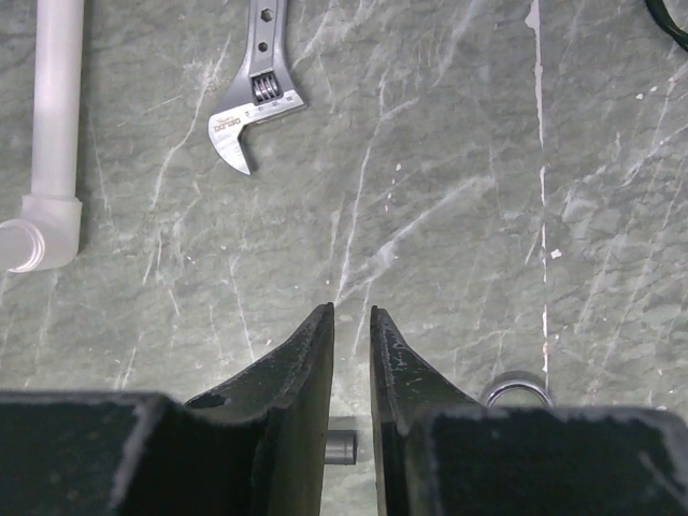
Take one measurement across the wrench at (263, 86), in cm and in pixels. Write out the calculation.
True size: about 5.0 cm
Opposite edges: (235, 76), (302, 100)
Size in pixels = sqrt((302 - 235)^2 + (100 - 76)^2) = 71 px
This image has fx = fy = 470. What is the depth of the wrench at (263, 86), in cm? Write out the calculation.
Distance from the camera = focal length * true size / size in pixels = 470 * 5.0 / 71 = 33.1 cm
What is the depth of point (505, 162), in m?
0.324
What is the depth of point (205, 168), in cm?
32.8
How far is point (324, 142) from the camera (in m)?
0.325
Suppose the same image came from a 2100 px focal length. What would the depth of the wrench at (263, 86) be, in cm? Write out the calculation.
Distance from the camera = focal length * true size / size in pixels = 2100 * 5.0 / 71 = 147.9 cm
